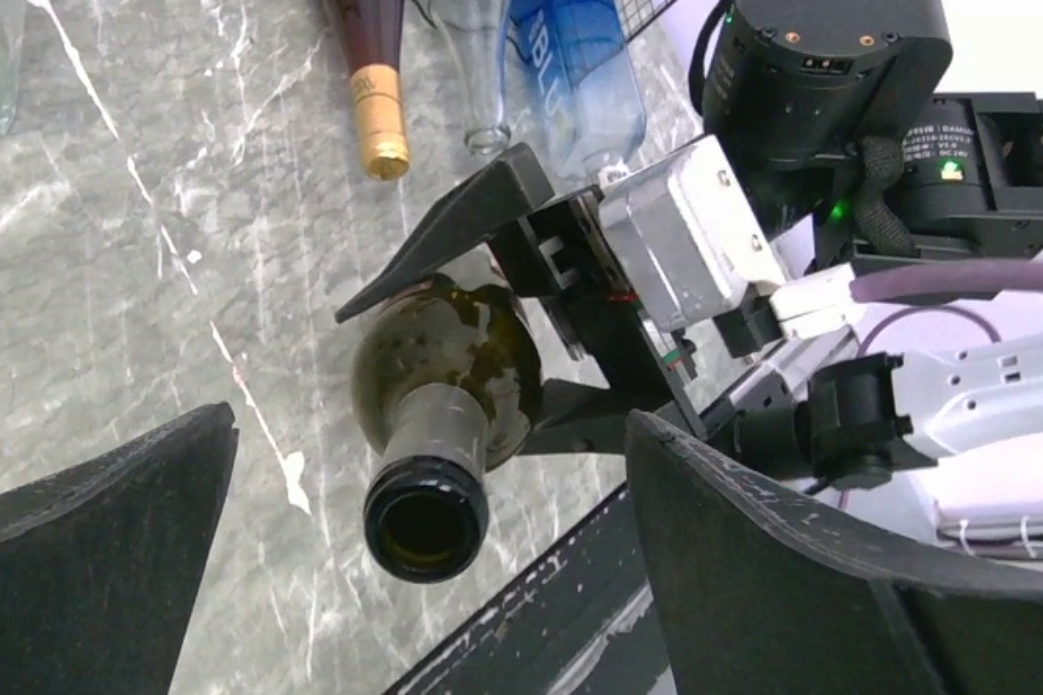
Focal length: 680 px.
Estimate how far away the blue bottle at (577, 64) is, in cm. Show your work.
True span ≈ 7.6 cm
Opposite edges: (530, 78), (627, 51)
Apparent span = √((627 − 530)² + (78 − 51)²) = 101 px
Distance = focal length × true span / apparent span = 680 × 7.6 / 101 = 51.2 cm
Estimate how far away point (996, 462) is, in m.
0.715
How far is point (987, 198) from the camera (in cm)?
25.7
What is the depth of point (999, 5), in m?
0.577
